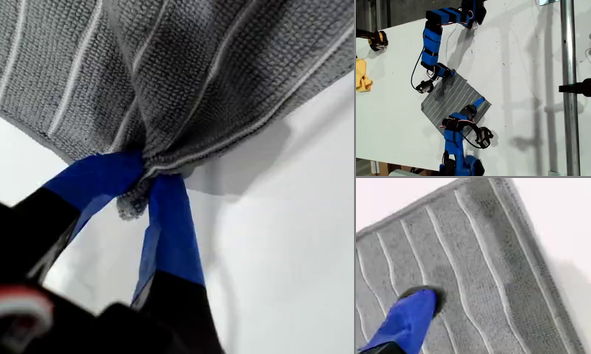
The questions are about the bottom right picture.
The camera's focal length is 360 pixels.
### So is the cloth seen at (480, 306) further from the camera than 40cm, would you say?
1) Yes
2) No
2) No

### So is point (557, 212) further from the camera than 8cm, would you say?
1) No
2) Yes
2) Yes

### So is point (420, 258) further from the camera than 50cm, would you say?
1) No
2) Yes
1) No

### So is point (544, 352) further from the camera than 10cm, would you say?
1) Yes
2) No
1) Yes

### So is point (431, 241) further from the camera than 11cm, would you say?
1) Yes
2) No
1) Yes

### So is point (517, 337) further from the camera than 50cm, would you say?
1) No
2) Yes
1) No

